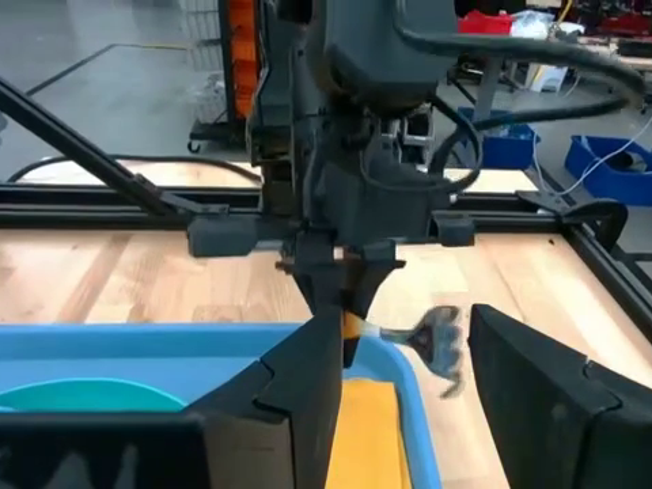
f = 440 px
Along the gripper's own axes, the orange-yellow napkin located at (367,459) is offset from the fingertips by 0.3in left, 7.4in down and 5.3in forward.
